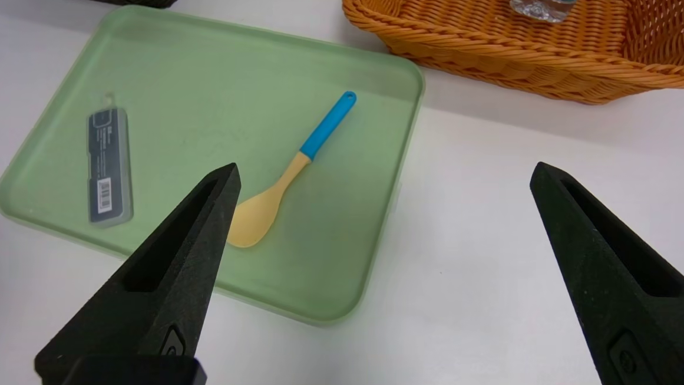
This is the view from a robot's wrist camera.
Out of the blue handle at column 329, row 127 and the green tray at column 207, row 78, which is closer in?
The blue handle is nearer the lens.
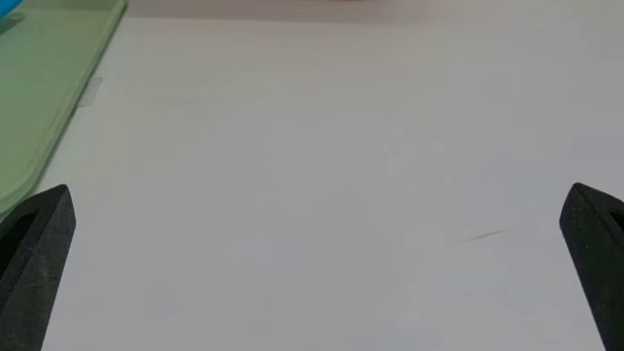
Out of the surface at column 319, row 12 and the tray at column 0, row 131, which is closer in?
The tray at column 0, row 131 is nearer the lens.
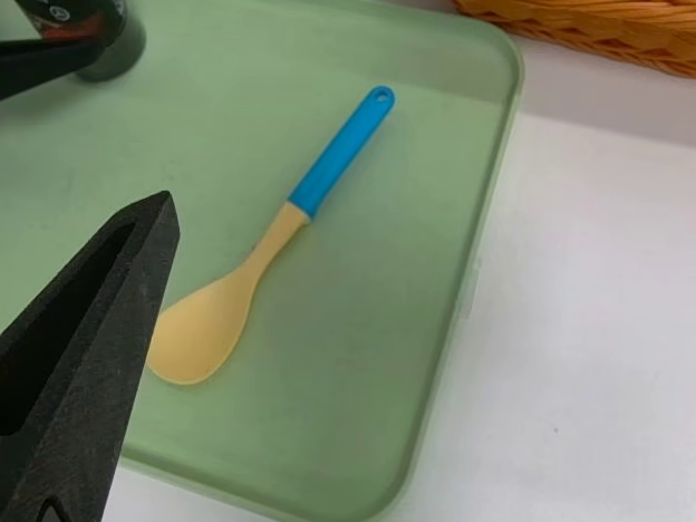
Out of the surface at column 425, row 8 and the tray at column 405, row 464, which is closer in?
The tray at column 405, row 464 is nearer the lens.
